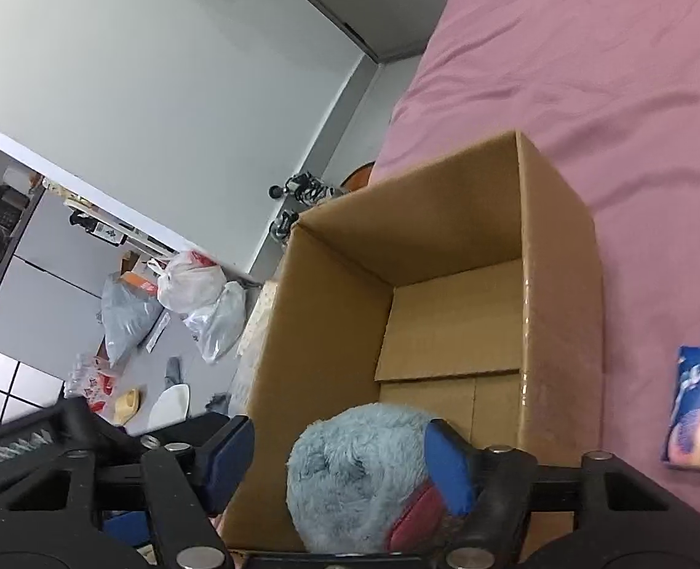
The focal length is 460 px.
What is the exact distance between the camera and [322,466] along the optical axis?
21.8cm

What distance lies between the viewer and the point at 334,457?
8.58 inches

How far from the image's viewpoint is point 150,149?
1.135m

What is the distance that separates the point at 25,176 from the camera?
1.912 m

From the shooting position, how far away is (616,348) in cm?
20.5

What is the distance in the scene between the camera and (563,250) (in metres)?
0.184

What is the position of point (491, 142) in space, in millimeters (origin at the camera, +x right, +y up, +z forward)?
(64, 65, 196)

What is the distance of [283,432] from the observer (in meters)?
0.245

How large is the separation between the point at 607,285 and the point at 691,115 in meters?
0.127

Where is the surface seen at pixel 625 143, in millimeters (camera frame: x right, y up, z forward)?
(172, 91, 242)

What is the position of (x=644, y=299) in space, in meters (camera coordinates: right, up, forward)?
(0.153, -0.005, 0.203)

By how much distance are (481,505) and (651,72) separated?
0.319 m

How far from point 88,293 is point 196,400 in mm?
1184

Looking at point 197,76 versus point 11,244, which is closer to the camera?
point 197,76

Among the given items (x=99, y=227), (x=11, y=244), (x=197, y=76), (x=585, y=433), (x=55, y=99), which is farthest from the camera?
(x=11, y=244)

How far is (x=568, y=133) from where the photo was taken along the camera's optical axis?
0.898 feet

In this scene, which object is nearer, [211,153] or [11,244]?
[211,153]

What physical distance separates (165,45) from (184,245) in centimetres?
60.2

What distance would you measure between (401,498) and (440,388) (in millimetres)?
93

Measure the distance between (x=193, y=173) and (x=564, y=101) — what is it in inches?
44.10

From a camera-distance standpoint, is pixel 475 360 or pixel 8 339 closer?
pixel 475 360

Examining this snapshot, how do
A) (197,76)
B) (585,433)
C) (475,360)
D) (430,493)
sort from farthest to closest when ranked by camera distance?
(197,76), (475,360), (430,493), (585,433)

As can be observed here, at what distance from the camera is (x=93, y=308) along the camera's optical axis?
6.987 ft
